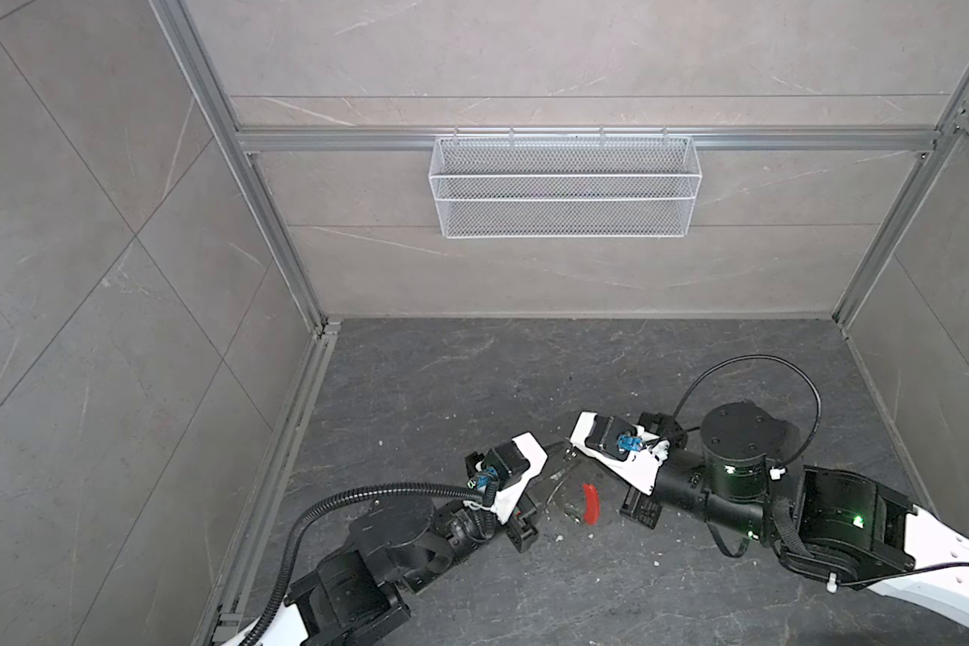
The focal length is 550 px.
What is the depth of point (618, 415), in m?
1.071
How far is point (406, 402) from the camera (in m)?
1.088
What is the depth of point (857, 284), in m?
1.181
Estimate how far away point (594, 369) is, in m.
1.146
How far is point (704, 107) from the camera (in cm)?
90.4
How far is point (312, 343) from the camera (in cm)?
125.1
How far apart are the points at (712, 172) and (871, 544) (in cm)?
75.3
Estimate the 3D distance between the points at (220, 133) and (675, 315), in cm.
92.7
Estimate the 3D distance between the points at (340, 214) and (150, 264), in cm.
36.6
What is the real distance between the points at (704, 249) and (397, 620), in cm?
90.0
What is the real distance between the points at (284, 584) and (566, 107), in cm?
79.0
